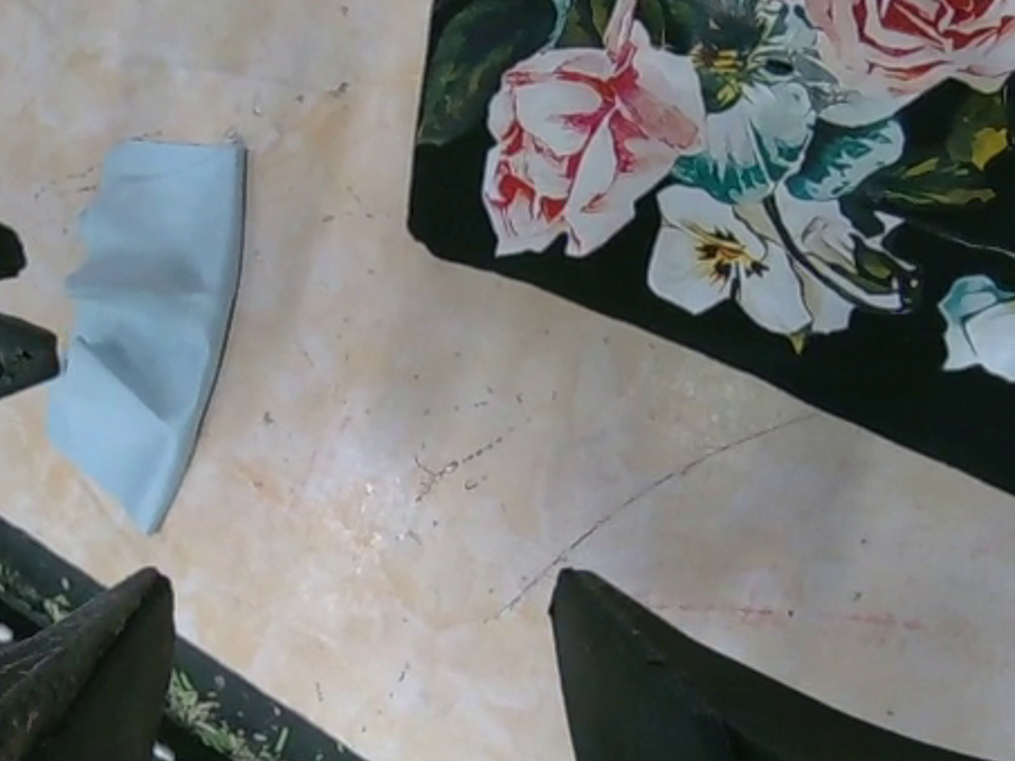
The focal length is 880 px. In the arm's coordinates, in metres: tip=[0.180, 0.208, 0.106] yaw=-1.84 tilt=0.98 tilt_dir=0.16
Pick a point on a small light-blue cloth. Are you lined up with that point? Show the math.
Small light-blue cloth: at (153, 288)
Going straight down, the gripper lands at: (565, 538)
Error right in the picture ~ -0.144 m
Error up in the picture ~ 0.078 m
Picture right, in the arm's axes = (cos(yaw), sin(yaw)) = (cos(-1.84), sin(-1.84)) = (-0.266, -0.964)
Picture up, in the arm's axes = (-sin(yaw), cos(yaw)) = (0.964, -0.266)
Move = error right * picture right + error up * picture up = -0.144 * (-0.266, -0.964) + 0.078 * (0.964, -0.266) = (0.113, 0.118) m
Goal = tip + move = (0.180, 0.208) + (0.113, 0.118) = (0.293, 0.326) m
Distance to move = sqrt(0.113**2 + 0.118**2) = 0.163 m
Lined up (within 0.02 m)? 0.163 >= 0.02, so no
